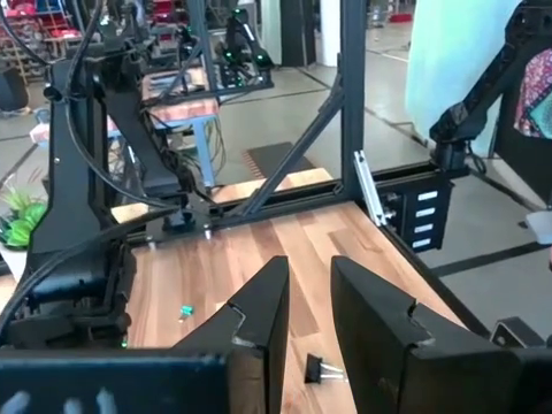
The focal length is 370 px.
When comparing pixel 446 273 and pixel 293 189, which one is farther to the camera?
pixel 446 273

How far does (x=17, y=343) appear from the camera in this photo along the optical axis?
10.53 inches

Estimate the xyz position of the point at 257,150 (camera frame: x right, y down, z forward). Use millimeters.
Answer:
(-164, -495, 3258)

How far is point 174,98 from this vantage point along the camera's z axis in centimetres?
171.1

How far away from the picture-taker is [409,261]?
0.61 m

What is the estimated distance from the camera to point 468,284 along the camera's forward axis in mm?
1718

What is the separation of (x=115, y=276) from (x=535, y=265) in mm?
2040

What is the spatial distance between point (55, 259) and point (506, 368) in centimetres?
32.7

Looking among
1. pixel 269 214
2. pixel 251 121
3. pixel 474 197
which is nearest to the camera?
pixel 269 214

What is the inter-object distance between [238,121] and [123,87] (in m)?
3.71

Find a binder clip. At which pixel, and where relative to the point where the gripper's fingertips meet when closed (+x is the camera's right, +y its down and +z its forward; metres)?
(316, 370), offset (0.038, 0.178, 0.337)

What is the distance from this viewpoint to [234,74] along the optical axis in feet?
6.74

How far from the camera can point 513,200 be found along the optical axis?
2293mm

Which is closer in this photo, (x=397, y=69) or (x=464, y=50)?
(x=464, y=50)

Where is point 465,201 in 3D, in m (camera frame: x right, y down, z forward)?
(1.205, -0.033, 2.344)

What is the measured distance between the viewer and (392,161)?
2.86 meters

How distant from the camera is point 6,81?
495.9 centimetres

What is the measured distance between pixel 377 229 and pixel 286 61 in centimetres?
535.8
